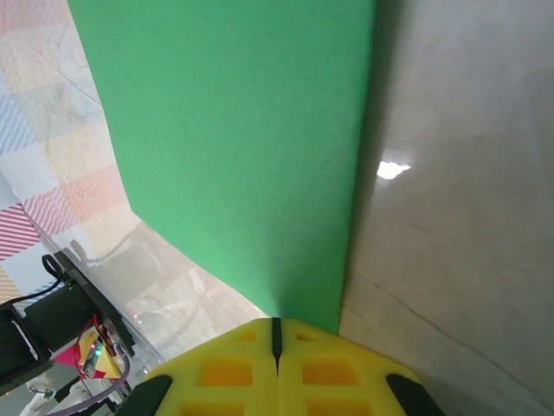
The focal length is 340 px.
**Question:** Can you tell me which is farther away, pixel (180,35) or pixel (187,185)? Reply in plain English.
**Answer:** Pixel (187,185), by depth.

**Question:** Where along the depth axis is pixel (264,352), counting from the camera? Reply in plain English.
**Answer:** That's 7.1cm.

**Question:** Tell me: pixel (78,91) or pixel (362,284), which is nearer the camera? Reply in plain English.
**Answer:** Closer: pixel (362,284)

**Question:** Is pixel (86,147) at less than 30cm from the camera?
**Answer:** Yes.

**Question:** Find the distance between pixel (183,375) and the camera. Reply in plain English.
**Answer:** It's 6.4cm away.

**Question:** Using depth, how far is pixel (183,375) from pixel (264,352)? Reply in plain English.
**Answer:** Just about 1.7cm.

